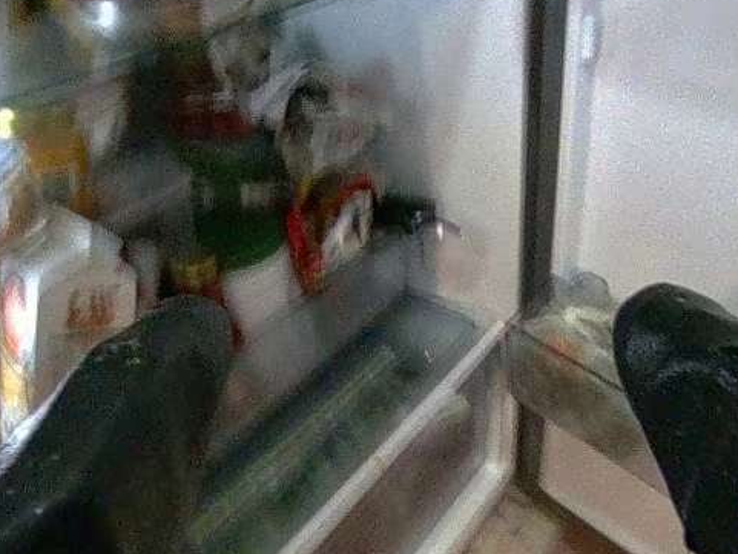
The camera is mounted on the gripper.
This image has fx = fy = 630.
Relative to the camera, the point at 381,46 sits at a depth of 0.640 metres.
As far as I can tell, the point at 671,135 is 0.494 metres from the camera.
The real-world distance between the point at 372,189 and the point at 671,135 is approximately 0.293 metres.
From the viewpoint of this photo, the point at 45,189 is 0.504 metres away.
The estimated depth of the point at 372,189 from the camera is 0.664 metres.
Measured in 3D, the distance from the point at 141,22 to the point at 98,264 is 0.170 metres.
Along the camera's viewing axis, the point at 98,264 is 0.462 metres out.
